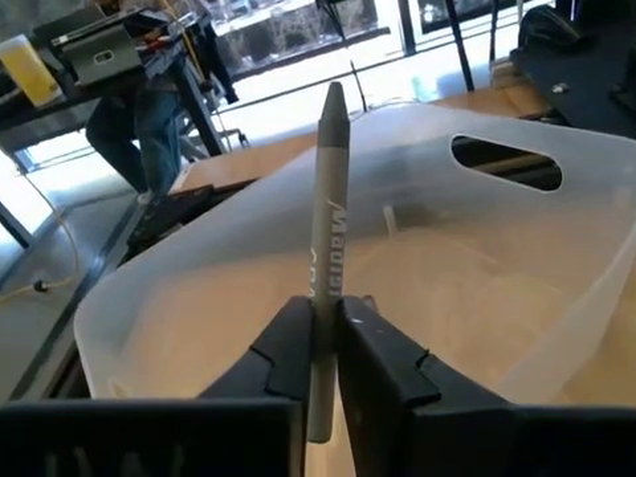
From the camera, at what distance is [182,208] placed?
335mm

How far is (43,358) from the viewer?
155.0 cm

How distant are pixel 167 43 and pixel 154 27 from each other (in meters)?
0.071

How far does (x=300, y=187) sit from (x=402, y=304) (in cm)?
8.2

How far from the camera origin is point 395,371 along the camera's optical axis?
6.8 cm

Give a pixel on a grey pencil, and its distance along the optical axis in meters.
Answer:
(326, 198), 0.098 meters

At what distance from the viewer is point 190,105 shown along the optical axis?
1.736 metres

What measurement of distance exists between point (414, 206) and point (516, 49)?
22.2 cm

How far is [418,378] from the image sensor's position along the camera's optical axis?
0.066 metres

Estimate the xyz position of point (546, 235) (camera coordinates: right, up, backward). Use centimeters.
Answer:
(10.2, 0.1, -19.8)

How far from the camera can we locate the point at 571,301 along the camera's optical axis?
198 millimetres

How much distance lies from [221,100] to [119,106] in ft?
1.898

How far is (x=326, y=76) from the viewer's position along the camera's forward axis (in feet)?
8.920

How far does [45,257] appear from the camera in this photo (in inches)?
85.75

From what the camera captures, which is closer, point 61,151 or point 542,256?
point 542,256

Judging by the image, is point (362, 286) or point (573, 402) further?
point (362, 286)

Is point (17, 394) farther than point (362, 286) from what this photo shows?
Yes

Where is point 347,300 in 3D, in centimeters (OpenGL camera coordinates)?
(0.7, -1.5, -10.2)
